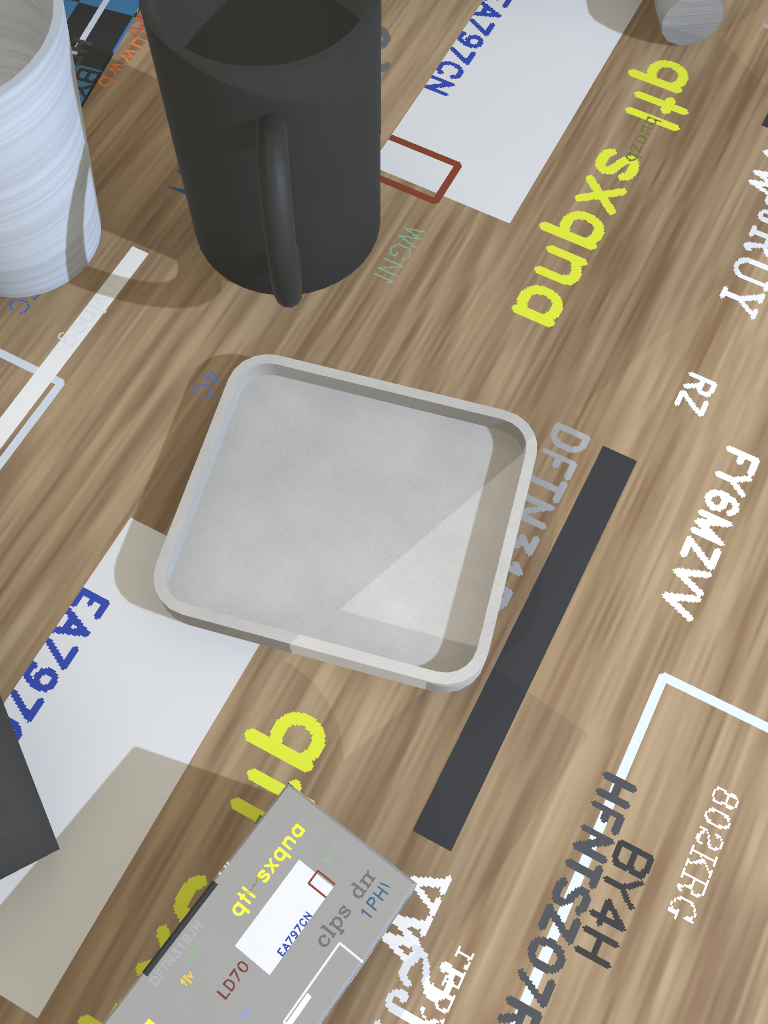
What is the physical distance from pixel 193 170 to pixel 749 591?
0.247 meters

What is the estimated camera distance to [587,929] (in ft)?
1.057

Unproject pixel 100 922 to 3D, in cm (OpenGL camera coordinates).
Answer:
(-8.8, -12.7, -32.2)

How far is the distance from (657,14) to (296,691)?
0.343m

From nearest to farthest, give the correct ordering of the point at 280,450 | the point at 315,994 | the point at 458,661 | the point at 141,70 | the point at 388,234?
the point at 315,994, the point at 458,661, the point at 280,450, the point at 388,234, the point at 141,70

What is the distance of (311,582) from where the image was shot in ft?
1.195

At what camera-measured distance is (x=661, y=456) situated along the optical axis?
389 mm

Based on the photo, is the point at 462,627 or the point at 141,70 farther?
the point at 141,70

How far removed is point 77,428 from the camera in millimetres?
392

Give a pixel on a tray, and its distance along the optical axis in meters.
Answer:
(350, 522), 0.374 meters

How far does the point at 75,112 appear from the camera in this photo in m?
0.361

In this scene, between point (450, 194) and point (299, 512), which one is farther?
point (450, 194)

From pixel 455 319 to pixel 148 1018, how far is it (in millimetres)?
267

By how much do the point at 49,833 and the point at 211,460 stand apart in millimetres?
137

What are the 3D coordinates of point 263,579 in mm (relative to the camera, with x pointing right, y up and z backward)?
(-42, -24, -365)

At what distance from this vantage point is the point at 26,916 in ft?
1.058

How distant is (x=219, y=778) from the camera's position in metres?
0.340

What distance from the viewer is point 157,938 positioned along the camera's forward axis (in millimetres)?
320
